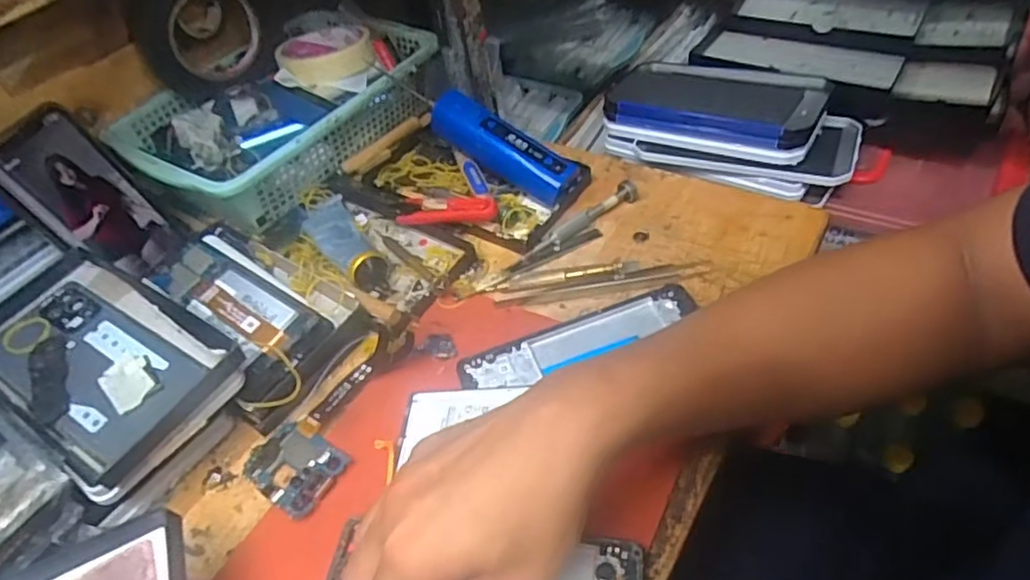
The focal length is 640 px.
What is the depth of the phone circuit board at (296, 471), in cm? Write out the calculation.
Edge pixels: (321, 436), (269, 500)
True size across the view ≈ 5.1 cm
Size in the image = sqrt((321 - 269)^2 + (500 - 436)^2) = 82 px
Depth = focal length * true size / size in the image = 640 * 5.1 / 82 = 39.8 cm
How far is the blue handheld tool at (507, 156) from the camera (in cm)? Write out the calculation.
Edge pixels: (433, 106), (571, 190)
True size across the view ≈ 13.5 cm
Size in the image = sqrt((571 - 433)^2 + (190 - 106)^2) = 162 px
Depth = focal length * true size / size in the image = 640 * 13.5 / 162 = 53.3 cm
